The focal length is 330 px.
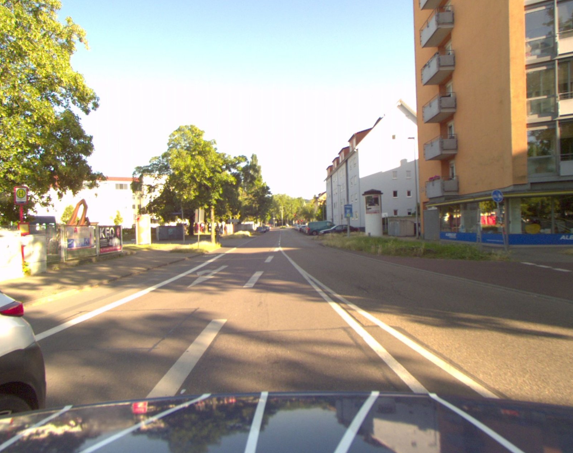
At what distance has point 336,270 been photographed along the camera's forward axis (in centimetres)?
1216

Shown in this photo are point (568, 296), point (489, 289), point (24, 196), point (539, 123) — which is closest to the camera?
point (568, 296)

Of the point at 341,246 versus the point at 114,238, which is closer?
the point at 114,238

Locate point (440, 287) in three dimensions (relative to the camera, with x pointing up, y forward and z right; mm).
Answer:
(-1624, 8983, 4034)

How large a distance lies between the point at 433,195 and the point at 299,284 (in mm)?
17856

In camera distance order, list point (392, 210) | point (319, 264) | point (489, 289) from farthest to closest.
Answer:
point (392, 210) → point (319, 264) → point (489, 289)

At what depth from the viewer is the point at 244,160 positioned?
25.1 m

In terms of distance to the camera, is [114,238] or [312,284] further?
[114,238]

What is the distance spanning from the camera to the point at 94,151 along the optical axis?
13626 millimetres

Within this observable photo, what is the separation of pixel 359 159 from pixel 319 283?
41725 mm

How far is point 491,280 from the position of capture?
991cm

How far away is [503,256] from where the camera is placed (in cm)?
1344

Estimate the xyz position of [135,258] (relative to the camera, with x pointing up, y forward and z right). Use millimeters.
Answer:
(-1791, 17789, -8569)

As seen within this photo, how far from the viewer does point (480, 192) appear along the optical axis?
789 inches

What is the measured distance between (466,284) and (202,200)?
20.6 metres

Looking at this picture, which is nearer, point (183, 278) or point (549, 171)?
point (183, 278)

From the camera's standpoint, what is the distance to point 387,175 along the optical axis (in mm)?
48456

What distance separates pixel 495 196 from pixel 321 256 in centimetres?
858

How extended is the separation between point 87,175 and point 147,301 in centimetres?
1021

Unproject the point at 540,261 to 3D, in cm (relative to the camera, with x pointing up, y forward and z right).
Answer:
(-134, 1306, 948)

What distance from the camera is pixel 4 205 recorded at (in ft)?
41.2

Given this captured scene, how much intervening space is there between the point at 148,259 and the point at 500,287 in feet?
50.5

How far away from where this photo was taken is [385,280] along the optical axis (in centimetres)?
999
